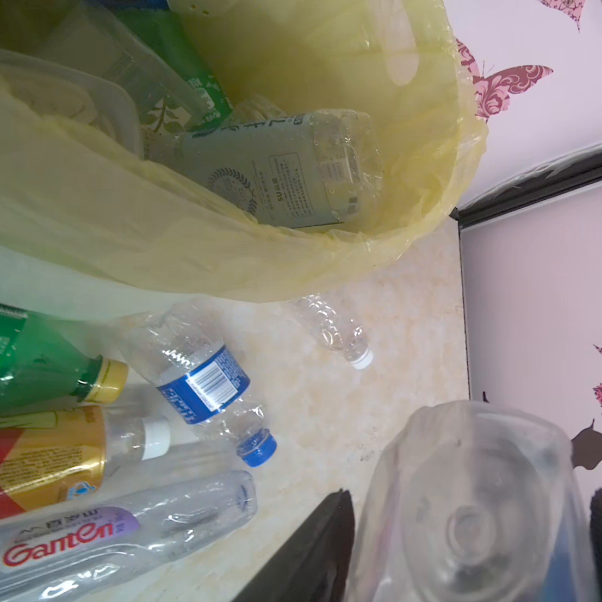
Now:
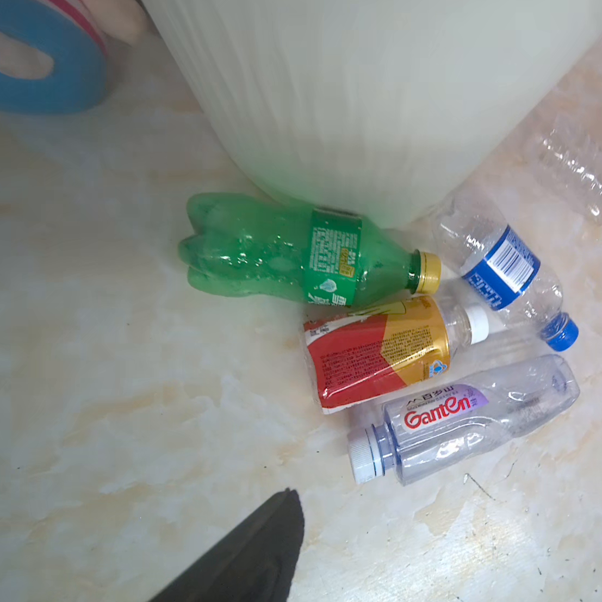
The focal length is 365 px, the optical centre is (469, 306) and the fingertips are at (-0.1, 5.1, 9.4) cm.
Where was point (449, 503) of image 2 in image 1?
out of view
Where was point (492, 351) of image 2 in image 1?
[176, 463]
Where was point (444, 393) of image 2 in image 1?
[81, 519]
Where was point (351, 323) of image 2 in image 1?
out of view
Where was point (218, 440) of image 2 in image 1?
out of view
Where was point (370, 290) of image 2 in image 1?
[12, 396]
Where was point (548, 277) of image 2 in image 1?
[254, 397]
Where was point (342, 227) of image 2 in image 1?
out of view
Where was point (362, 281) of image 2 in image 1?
[1, 387]
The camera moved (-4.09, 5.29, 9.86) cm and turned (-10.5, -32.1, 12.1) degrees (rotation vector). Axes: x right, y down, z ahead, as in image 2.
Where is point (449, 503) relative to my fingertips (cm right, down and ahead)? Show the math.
Match in image 1: out of view, so can't triangulate
Depth by eye ~ 29.6 cm
Right of the camera ~ -1.6 cm
Down from the camera ~ 15.0 cm
From the fingertips = (right, down, depth) - fingertips = (-1.6, 15.0, 29.6) - (-0.1, 5.1, 9.4) = (-1.5, 9.9, 20.2) cm
Would the fingertips close on that exact spot? no
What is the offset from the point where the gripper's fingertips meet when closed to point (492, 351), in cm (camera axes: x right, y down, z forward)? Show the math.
Match in image 1: (176, 463)
Lens distortion: small, but non-square pixels can throw off triangulation
Depth by eye ~ 33.3 cm
Right of the camera ~ 2.2 cm
Down from the camera ~ 3.8 cm
From the fingertips = (right, down, depth) - fingertips = (2.2, 3.8, 33.3) - (-0.1, 5.1, 9.4) = (2.3, -1.3, 23.9) cm
Would the fingertips close on that exact spot? no
